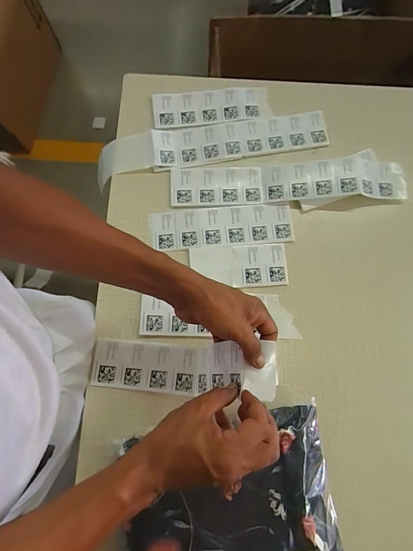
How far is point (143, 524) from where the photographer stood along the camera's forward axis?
355 millimetres

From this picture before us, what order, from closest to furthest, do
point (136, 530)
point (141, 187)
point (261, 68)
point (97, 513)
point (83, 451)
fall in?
point (97, 513)
point (136, 530)
point (83, 451)
point (141, 187)
point (261, 68)

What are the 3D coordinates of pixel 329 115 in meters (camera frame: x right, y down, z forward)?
(0.219, -0.284, 0.542)

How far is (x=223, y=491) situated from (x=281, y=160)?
0.49 m

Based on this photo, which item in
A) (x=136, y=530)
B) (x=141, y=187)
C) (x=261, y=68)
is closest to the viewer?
(x=136, y=530)

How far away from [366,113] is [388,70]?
0.59 m

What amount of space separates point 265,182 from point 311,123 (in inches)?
5.73

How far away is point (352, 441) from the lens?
43.1 cm

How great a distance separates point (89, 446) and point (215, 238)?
13.69 inches

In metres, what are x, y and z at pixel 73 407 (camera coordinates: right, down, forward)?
(-0.168, 0.167, 0.385)

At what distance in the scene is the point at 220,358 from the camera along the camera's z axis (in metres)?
0.39

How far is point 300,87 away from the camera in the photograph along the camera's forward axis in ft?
1.75

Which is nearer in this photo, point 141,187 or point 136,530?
point 136,530

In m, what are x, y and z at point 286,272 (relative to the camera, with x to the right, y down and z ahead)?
(0.127, -0.006, 0.481)

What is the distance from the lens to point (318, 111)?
1.752 ft

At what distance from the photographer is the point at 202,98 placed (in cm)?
53.1

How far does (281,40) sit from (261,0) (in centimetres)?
44.6

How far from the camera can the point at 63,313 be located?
0.40 m

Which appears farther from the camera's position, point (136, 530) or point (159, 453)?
point (136, 530)

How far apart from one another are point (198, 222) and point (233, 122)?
0.629 feet

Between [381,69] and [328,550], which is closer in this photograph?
[328,550]

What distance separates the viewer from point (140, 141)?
1.677ft

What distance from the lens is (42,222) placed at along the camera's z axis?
0.28 metres
